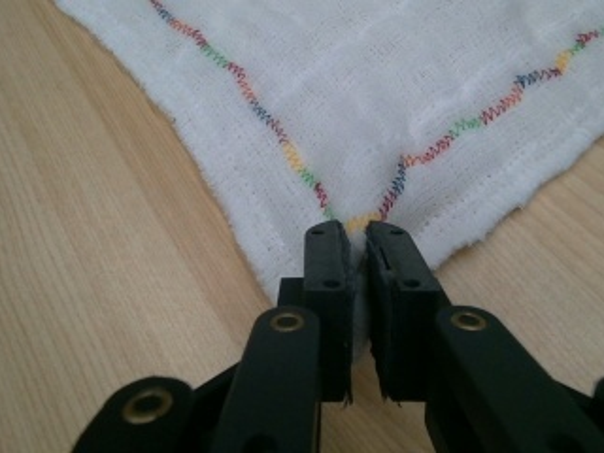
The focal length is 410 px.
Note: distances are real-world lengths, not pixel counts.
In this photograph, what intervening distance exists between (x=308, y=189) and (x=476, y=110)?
61 millimetres

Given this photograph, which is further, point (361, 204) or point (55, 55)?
point (55, 55)

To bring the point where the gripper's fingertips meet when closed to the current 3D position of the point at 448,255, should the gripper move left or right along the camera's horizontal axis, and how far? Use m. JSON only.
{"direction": "right", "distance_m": 0.024}

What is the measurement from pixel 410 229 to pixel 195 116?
8.4 centimetres

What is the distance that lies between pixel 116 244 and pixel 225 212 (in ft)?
0.130

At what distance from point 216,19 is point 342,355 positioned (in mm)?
152

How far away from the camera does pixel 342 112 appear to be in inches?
5.15

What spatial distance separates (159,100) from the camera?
0.511 feet

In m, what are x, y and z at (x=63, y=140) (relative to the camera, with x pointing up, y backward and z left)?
(0.031, -0.153, 0.087)

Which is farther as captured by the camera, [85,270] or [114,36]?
[114,36]

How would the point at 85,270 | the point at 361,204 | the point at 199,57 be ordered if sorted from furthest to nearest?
1. the point at 199,57
2. the point at 85,270
3. the point at 361,204

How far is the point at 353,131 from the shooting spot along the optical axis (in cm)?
12.5

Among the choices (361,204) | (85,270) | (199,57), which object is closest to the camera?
(361,204)

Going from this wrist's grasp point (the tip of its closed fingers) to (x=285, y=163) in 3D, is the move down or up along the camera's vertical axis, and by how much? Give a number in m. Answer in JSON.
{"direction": "up", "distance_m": 0.026}

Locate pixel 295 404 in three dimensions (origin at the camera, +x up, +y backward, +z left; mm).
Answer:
(-22, -51, 1)

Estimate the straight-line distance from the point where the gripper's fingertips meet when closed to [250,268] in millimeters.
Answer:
29

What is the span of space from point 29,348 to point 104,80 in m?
0.102

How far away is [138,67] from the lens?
0.540 ft

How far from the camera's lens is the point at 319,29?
161 millimetres

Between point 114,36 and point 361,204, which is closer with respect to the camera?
point 361,204

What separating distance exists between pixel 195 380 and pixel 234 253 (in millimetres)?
36

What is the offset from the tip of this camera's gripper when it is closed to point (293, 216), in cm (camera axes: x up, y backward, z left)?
(0.9, -0.1, 1.6)

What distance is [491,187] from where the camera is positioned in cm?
11.1

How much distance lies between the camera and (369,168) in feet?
0.374

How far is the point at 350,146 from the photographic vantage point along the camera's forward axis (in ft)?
0.396

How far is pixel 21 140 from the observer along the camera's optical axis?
6.10 inches

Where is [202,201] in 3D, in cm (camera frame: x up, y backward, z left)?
(0.8, -13.3, 3.2)
